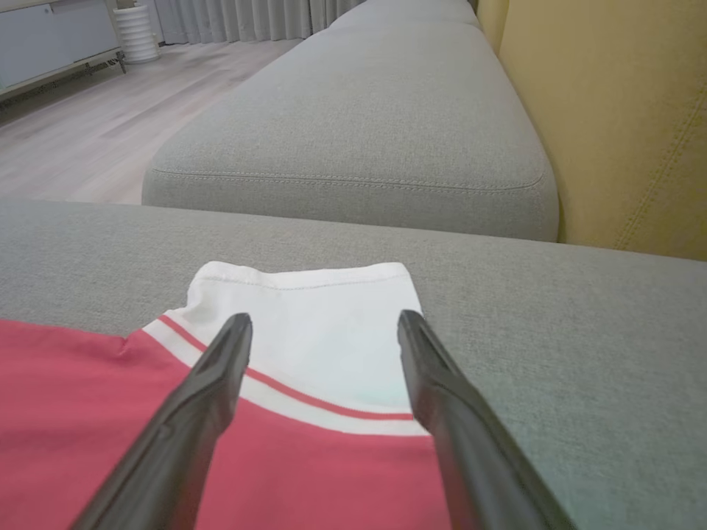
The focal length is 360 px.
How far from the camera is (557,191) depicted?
460mm

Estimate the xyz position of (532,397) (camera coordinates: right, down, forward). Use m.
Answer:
(0.077, 0.057, 0.159)

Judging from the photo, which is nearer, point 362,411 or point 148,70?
point 362,411

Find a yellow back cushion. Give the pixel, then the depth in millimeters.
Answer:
(658,125), 332 millimeters

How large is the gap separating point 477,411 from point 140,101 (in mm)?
2411

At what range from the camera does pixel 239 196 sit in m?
0.46

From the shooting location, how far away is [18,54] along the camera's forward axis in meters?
1.82

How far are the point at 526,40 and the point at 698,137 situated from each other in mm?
632

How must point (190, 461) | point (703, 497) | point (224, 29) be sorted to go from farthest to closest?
point (224, 29) > point (703, 497) > point (190, 461)

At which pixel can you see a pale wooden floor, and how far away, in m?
(91, 139), 1.537 m

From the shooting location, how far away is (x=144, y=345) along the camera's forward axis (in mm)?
168

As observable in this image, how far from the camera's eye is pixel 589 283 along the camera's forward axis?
0.23 metres

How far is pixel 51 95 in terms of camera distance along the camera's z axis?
2179 millimetres

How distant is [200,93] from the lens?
79.45 inches

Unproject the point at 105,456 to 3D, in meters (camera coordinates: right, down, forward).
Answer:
(-0.099, 0.077, 0.130)

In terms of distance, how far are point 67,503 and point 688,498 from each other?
226 millimetres

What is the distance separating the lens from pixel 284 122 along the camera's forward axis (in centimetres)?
50.6

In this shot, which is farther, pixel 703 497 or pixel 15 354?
pixel 15 354

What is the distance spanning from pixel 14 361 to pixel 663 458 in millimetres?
295
